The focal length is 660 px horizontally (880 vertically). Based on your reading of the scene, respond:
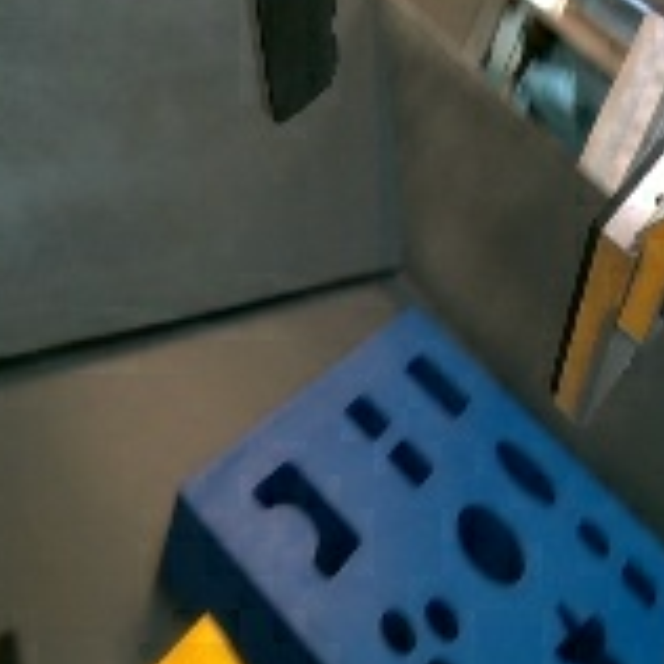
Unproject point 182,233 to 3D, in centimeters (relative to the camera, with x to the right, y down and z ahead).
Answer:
(-9.9, -5.0, 45.4)

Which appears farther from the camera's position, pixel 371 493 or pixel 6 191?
pixel 6 191

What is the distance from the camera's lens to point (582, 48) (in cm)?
177.2

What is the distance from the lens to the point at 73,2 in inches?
16.53

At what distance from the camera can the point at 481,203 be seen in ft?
1.84

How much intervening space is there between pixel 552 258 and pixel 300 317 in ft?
0.68

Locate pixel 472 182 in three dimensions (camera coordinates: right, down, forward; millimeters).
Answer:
(124, -98, 566)

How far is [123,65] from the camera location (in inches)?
17.23

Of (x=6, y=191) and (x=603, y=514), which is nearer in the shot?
(x=6, y=191)

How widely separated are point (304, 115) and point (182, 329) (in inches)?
7.01

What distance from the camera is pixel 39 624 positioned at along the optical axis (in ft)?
0.98

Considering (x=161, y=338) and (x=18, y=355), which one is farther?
(x=161, y=338)

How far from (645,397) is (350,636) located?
0.31m

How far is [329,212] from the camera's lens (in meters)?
0.55

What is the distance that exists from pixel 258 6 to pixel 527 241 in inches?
16.95

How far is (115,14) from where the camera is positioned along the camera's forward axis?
1.437 ft

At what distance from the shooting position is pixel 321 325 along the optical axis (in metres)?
0.51

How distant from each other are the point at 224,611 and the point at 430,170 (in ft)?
1.24

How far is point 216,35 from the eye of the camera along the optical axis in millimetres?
490

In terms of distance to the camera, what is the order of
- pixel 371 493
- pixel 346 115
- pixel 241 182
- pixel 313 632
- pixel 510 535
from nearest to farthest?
1. pixel 313 632
2. pixel 371 493
3. pixel 510 535
4. pixel 241 182
5. pixel 346 115

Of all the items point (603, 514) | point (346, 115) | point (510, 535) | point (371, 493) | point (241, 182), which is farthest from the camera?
point (346, 115)

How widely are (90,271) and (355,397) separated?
6.66 inches

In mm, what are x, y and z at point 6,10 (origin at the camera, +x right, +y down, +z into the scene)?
(-185, -138, 393)
